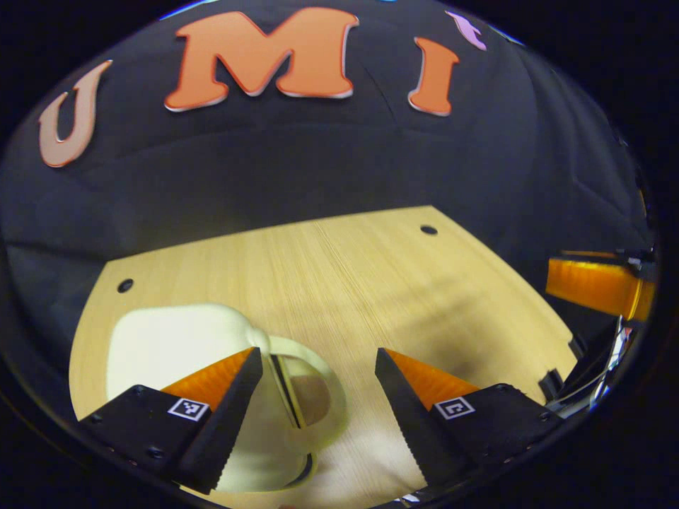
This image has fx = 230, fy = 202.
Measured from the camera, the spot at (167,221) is 45.7 cm away.
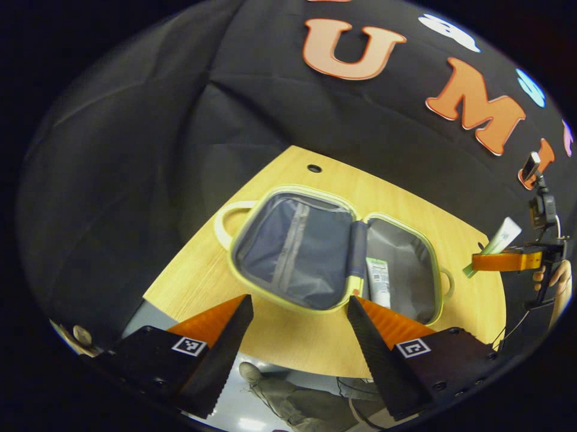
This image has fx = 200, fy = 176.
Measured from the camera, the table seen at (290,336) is 27.3 cm away.
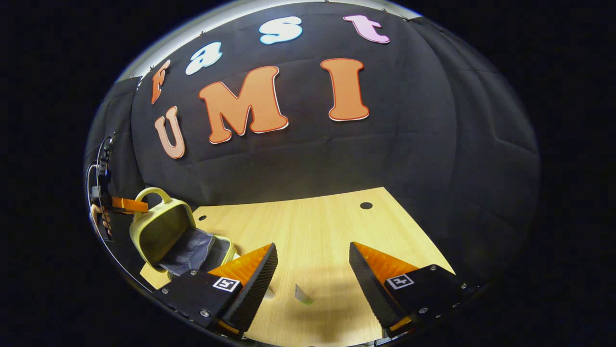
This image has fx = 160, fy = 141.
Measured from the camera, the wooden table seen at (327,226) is 52.2 cm away.
